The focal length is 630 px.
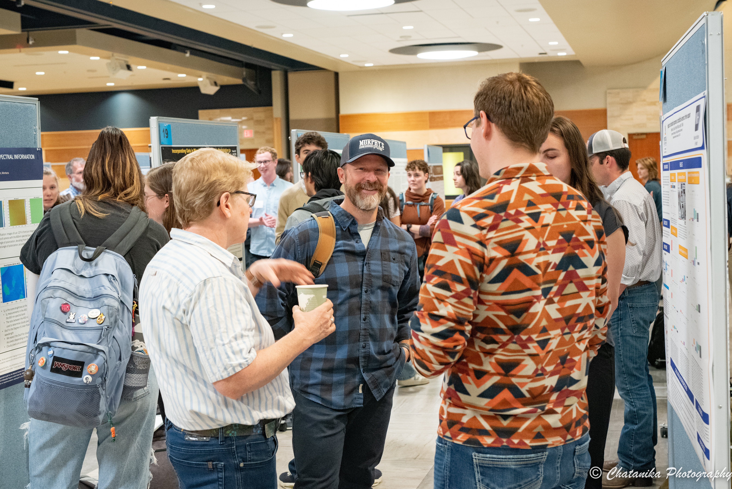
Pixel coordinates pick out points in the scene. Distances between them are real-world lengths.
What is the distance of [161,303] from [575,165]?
170 cm

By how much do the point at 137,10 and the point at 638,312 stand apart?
7288 millimetres

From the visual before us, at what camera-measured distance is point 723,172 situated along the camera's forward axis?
5.17ft

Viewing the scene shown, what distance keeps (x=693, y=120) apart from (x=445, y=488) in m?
1.17

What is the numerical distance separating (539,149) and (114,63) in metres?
10.3

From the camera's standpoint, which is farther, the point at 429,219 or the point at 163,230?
the point at 429,219

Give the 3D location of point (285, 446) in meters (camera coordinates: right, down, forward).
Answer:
(-0.50, 1.25, 3.91)

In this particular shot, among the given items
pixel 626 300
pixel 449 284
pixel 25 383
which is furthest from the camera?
pixel 626 300

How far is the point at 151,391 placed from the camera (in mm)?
2551

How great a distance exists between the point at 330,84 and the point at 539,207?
12989mm

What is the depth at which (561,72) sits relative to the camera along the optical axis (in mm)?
13312

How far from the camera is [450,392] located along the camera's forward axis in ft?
4.72

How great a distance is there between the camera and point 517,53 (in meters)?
11.9

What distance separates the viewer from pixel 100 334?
7.01ft

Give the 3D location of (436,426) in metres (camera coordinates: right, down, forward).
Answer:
(0.47, 1.22, 4.23)

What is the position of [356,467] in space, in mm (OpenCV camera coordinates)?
(-34, 834, 2365)

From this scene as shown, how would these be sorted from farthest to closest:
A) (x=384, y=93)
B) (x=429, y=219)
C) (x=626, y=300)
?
(x=384, y=93)
(x=429, y=219)
(x=626, y=300)

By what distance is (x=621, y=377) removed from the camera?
3178 mm

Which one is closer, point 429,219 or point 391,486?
point 391,486

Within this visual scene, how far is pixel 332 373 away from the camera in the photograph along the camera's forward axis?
87.1 inches

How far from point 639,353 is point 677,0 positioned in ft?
20.1

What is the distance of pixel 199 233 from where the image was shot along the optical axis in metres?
1.64

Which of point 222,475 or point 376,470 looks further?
point 376,470
